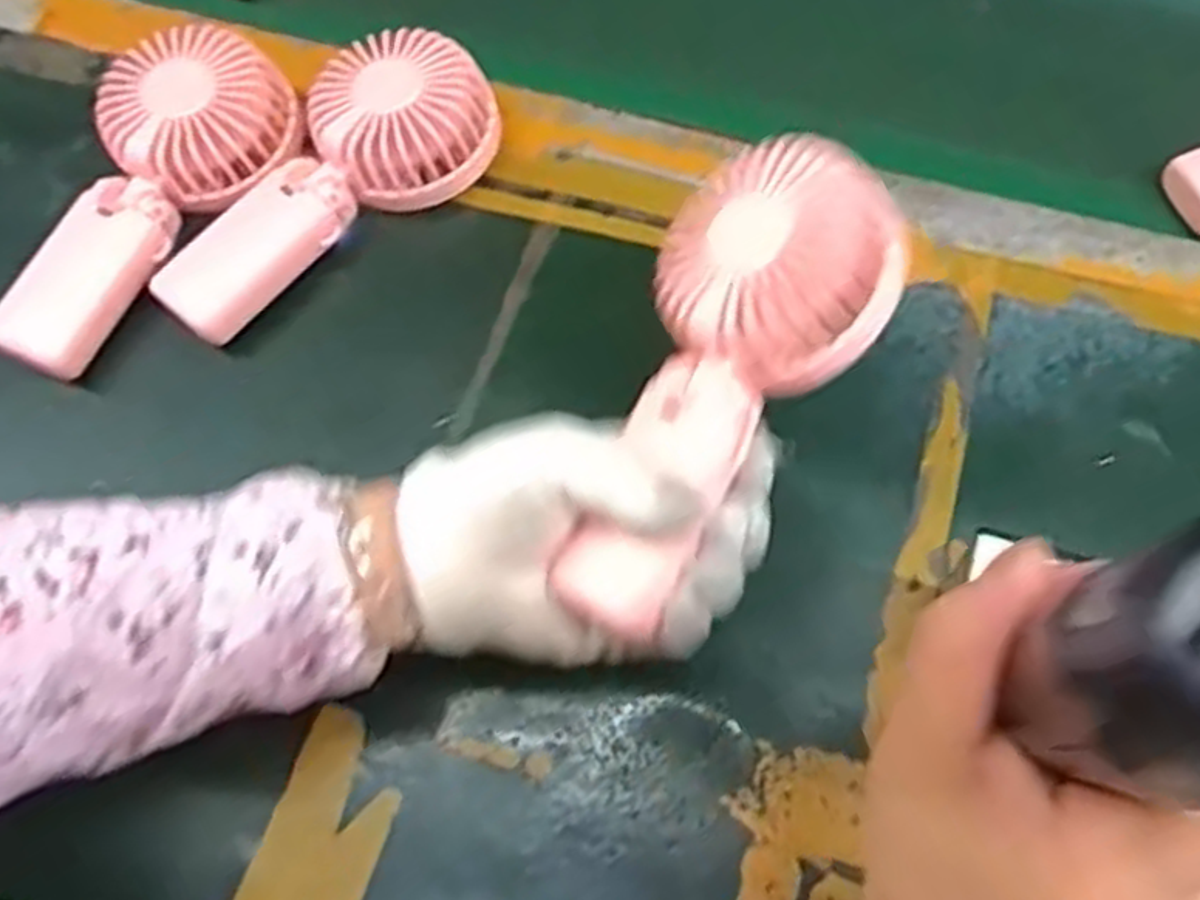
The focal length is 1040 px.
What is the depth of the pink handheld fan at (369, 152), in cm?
50.8
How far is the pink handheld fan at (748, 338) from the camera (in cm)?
36.5
